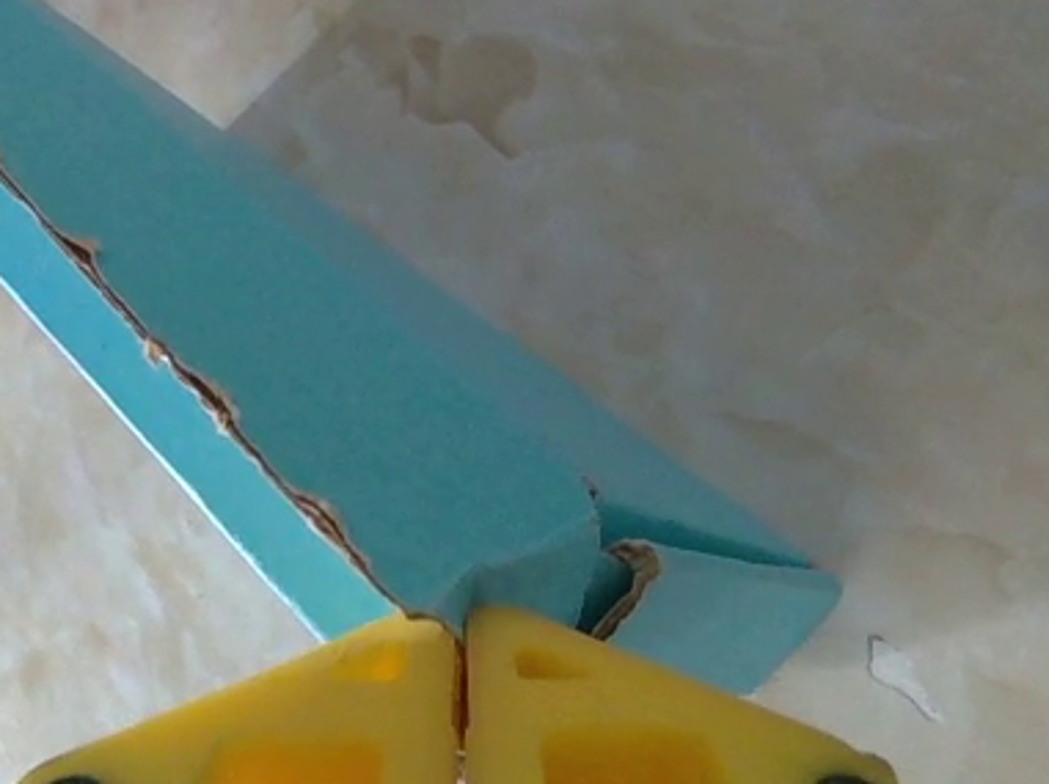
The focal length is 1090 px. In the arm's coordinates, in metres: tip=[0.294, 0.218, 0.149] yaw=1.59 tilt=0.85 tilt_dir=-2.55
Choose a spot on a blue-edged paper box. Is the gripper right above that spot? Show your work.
Blue-edged paper box: at (373, 438)
Where the gripper would land: (724, 605)
Gap right in the image ≈ -0.016 m
Gap up in the image ≈ 0.021 m
Image right, in the arm's axes = (cos(yaw), sin(yaw)) = (cos(1.59), sin(1.59)) = (-0.019, 1.000)
Image up, in the arm's axes = (-sin(yaw), cos(yaw)) = (-1.000, -0.019)
Move = gap right × image right + gap up × image up = -0.016 × (-0.019, 1.000) + 0.021 × (-1.000, -0.019) = (-0.021, -0.016) m
Target = tip + move = (0.294, 0.218) + (-0.021, -0.016) = (0.273, 0.202) m
Length of the move = √((-0.021)² + (-0.016)²) = 0.026 m
Lined up (within 0.02 m)? 0.026 ≥ 0.02, so no
